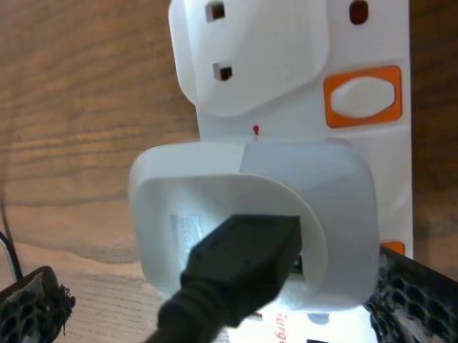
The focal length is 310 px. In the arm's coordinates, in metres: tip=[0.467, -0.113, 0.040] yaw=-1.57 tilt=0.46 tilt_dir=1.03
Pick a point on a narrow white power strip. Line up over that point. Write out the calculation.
Narrow white power strip: at (384, 47)
Spot straight below the gripper: (199, 283)
Error right in the picture ≈ 0.045 m
Error up in the picture ≈ 0.070 m
Picture right, in the arm's axes = (cos(yaw), sin(yaw)) = (cos(-1.57), sin(-1.57)) = (0.001, -1.000)
Picture up, in the arm's axes = (-sin(yaw), cos(yaw)) = (1.000, 0.001)
Move = error right · picture right + error up · picture up = 0.045 · (0.001, -1.000) + 0.070 · (1.000, 0.001) = (0.070, -0.045) m
New position = tip + move = (0.467, -0.113) + (0.070, -0.045) = (0.537, -0.158) m
Length of the move = √(0.070² + (-0.045)²) = 0.083 m
Lined up to begin with (within 0.02 m)? 0.083 ≥ 0.02, so no
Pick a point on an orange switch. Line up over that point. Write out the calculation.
Orange switch: at (362, 97)
Spot straight below the gripper: (199, 283)
Error right in the picture ≈ 0.041 m
Error up in the picture ≈ 0.056 m
Picture right, in the arm's axes = (cos(yaw), sin(yaw)) = (cos(-1.57), sin(-1.57)) = (0.001, -1.000)
Picture up, in the arm's axes = (-sin(yaw), cos(yaw)) = (1.000, 0.001)
Move = error right · picture right + error up · picture up = 0.041 · (0.001, -1.000) + 0.056 · (1.000, 0.001) = (0.056, -0.041) m
New position = tip + move = (0.467, -0.113) + (0.056, -0.041) = (0.523, -0.154) m
Length of the move = √(0.056² + (-0.041)²) = 0.069 m
Lined up to begin with (within 0.02 m)? 0.069 ≥ 0.02, so no
